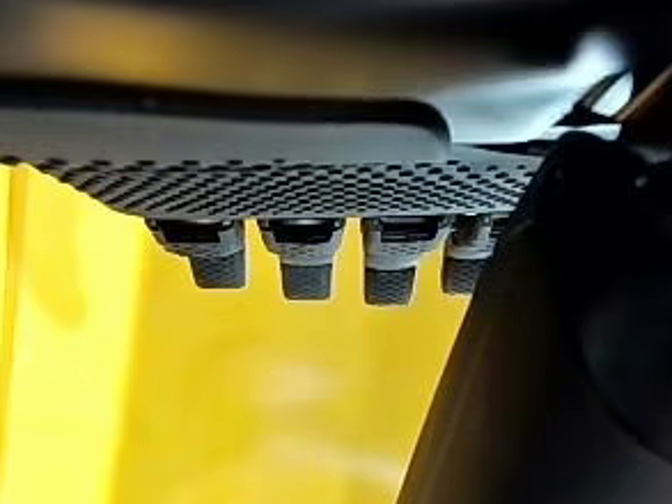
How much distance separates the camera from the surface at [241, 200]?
9.6 cm
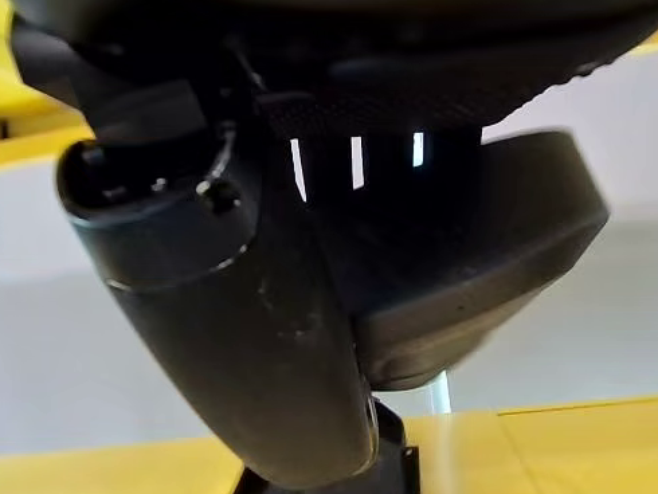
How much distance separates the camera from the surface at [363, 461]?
8.7 cm
